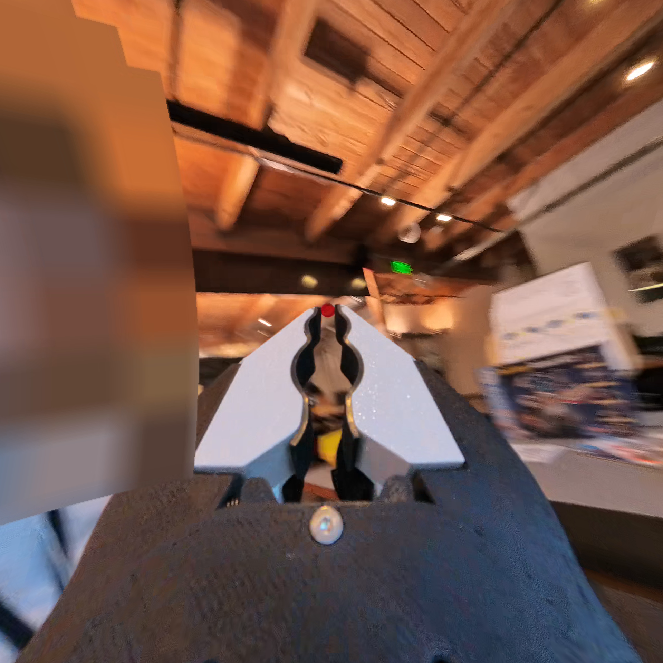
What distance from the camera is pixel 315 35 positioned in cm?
200.8

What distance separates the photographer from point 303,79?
225.6 cm

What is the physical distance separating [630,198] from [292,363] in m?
5.449

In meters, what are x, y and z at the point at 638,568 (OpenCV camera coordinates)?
(0.316, 0.244, 0.286)

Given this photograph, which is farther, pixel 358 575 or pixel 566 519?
pixel 566 519

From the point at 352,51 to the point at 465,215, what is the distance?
10.813 ft

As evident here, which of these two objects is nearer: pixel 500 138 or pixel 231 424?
pixel 231 424

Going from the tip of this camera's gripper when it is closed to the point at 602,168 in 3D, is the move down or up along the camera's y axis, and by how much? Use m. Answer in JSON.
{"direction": "up", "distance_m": 2.195}

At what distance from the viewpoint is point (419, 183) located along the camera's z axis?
3800 mm

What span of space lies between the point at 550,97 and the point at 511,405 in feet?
11.274

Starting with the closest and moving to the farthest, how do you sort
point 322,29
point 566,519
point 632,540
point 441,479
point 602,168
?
point 441,479 → point 632,540 → point 566,519 → point 322,29 → point 602,168

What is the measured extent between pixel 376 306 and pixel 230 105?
317.6 centimetres

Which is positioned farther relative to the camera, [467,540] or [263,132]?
[263,132]

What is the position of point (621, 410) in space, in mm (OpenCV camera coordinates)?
(674, 184, 646)

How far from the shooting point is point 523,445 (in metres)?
0.759

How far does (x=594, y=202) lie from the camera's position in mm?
3845

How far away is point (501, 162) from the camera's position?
3.775 m

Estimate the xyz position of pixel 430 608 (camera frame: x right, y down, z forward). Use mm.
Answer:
(14, 41, 41)

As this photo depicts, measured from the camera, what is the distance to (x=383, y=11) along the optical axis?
1961 millimetres

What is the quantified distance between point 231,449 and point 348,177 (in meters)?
3.733

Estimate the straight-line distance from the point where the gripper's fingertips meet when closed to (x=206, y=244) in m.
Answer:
3.640

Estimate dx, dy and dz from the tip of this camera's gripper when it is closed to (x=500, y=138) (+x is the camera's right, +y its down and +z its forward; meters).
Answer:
(1.845, -2.098, 2.887)

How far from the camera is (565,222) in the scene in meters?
4.129

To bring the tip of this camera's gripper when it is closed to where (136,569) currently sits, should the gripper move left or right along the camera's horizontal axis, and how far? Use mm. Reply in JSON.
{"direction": "left", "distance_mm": 30}

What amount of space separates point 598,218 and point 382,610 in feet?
18.064

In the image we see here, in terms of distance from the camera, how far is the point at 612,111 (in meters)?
3.209

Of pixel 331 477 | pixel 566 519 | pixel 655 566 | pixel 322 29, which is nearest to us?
pixel 655 566
